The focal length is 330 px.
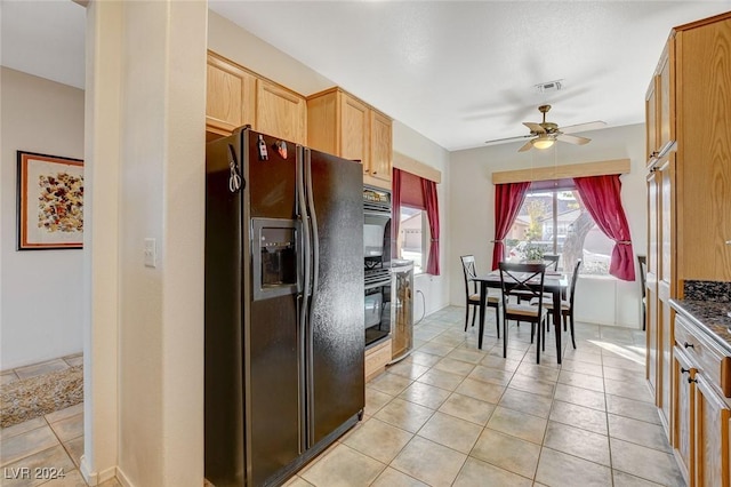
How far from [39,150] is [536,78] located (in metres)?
4.63

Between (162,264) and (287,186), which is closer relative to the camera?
(162,264)

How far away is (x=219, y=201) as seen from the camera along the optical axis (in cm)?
156

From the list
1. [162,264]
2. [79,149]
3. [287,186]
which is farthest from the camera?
[79,149]

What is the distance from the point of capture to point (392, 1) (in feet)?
7.02

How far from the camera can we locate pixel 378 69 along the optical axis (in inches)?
118

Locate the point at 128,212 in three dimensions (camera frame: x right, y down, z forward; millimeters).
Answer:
(-1166, -154, 1629)

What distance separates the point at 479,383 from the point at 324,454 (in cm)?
149

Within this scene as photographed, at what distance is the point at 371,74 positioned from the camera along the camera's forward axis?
3109 millimetres

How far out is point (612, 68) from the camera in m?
2.96

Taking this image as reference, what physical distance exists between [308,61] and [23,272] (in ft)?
10.4

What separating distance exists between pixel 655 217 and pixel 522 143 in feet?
11.2

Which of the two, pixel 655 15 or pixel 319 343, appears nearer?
pixel 319 343

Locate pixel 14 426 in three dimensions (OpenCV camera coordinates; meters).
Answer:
(-2.31, 1.20, 2.18)

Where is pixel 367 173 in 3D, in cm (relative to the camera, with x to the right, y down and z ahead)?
(1, -60, 285)

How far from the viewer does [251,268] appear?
1478 millimetres

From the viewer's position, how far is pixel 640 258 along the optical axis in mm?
4160

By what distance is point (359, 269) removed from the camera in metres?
2.17

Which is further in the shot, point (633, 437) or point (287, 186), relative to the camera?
point (633, 437)

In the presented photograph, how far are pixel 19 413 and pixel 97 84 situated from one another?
2.30m

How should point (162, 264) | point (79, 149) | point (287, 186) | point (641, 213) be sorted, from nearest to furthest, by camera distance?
point (162, 264) < point (287, 186) < point (79, 149) < point (641, 213)

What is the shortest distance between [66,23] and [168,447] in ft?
9.26

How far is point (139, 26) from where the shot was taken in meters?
1.55
